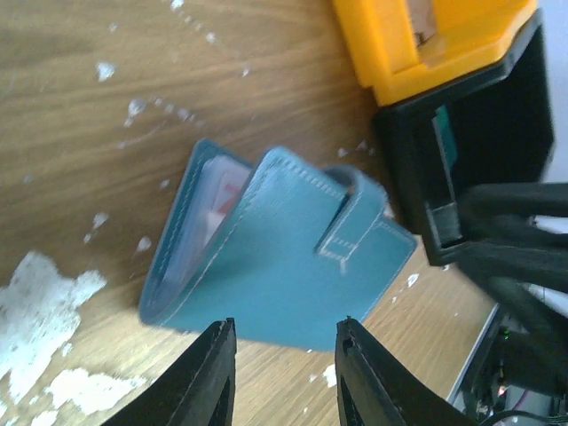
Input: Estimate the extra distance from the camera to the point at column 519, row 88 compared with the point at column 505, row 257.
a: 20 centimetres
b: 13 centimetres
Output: a
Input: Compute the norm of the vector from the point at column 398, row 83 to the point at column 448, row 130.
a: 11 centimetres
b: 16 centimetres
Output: b
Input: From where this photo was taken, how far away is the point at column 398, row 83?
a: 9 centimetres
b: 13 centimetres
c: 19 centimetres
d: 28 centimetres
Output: c
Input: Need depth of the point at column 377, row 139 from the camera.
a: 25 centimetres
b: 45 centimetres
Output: a
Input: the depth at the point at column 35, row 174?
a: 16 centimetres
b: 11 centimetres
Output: b
